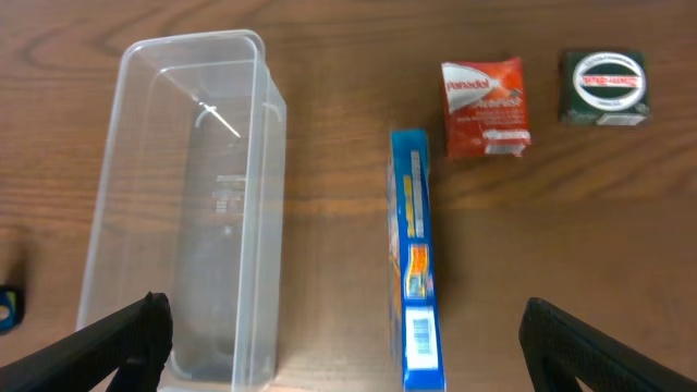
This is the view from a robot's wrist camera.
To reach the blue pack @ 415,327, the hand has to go right.
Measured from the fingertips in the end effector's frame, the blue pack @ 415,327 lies 0.043 m to the right, 0.094 m down and 0.093 m forward.
